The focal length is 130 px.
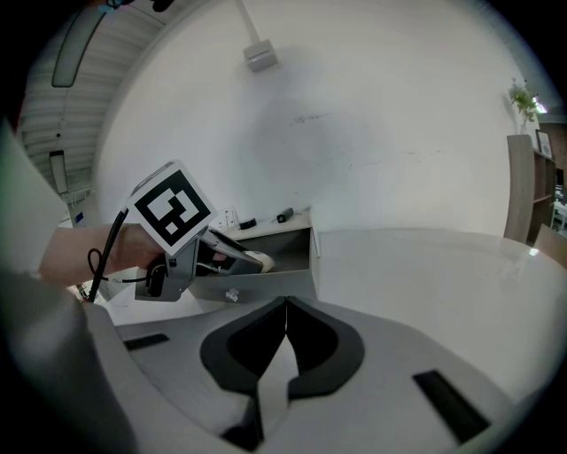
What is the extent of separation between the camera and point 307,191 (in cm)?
35.5

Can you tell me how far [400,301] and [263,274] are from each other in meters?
0.173

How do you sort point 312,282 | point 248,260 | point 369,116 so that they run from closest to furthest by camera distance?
1. point 312,282
2. point 248,260
3. point 369,116

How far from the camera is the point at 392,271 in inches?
6.77

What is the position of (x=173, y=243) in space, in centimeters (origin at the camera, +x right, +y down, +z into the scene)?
(-10.3, 1.2, 10.2)

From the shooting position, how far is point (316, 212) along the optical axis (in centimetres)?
36.7

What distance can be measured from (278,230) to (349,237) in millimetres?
190

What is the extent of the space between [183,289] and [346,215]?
0.386 metres

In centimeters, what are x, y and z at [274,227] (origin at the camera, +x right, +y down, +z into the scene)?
(-2.4, -0.5, 29.6)

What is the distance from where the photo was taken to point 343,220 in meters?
0.355

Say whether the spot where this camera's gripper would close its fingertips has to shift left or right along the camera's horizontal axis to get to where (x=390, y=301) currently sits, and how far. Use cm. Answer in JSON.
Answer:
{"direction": "right", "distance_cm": 13.7}

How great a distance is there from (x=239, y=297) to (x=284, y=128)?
40.1 centimetres

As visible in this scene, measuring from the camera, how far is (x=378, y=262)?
0.202 metres

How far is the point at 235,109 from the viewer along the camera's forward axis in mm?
313

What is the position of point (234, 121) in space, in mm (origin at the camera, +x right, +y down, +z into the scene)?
(-154, -331, 327)

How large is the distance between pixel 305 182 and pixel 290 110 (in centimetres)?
20.5

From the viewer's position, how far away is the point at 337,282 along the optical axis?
19.3cm

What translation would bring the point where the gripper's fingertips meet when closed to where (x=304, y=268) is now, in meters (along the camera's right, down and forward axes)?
(0.042, 0.016, 0.129)

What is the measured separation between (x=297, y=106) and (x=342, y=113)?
119 millimetres

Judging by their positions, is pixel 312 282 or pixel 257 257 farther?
pixel 257 257

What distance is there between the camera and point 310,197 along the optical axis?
35.8cm

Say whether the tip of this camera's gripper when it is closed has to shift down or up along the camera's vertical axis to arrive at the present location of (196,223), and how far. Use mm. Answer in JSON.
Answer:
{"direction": "up", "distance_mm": 59}

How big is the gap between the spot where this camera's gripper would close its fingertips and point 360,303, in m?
0.116

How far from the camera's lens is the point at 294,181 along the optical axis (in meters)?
0.354

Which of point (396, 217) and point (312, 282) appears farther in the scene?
point (396, 217)

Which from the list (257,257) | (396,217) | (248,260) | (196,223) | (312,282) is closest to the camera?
(196,223)
